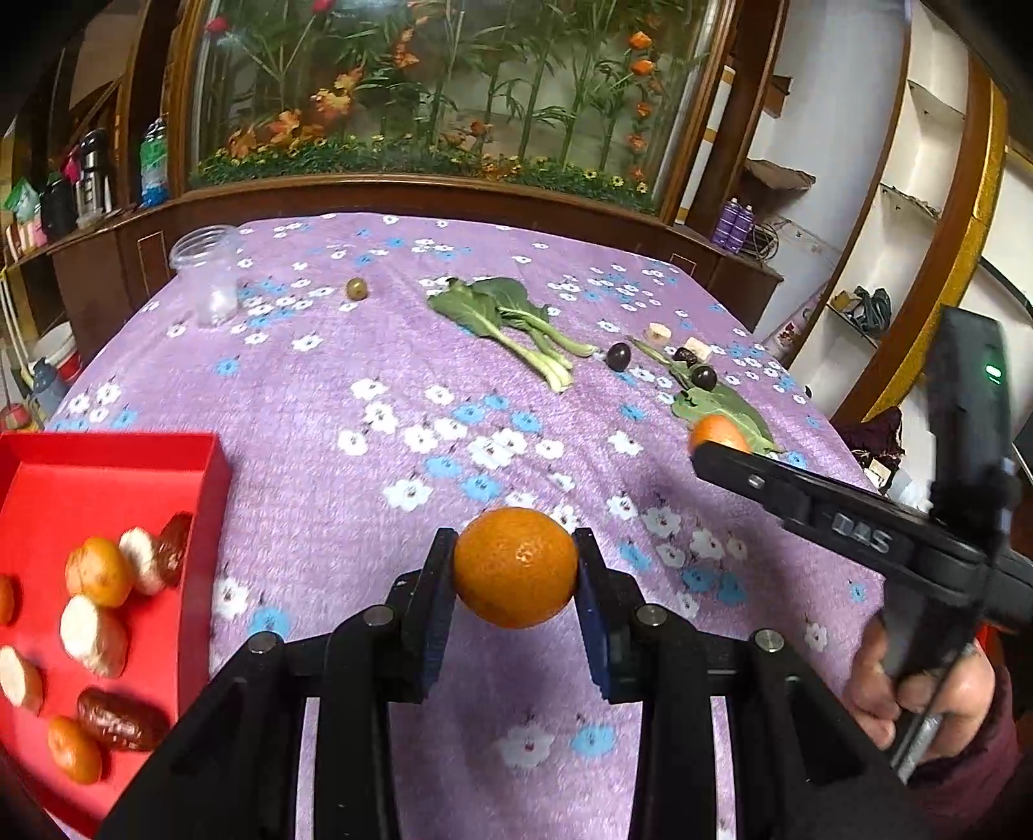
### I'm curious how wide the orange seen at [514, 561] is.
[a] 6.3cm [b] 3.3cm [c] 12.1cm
[b]

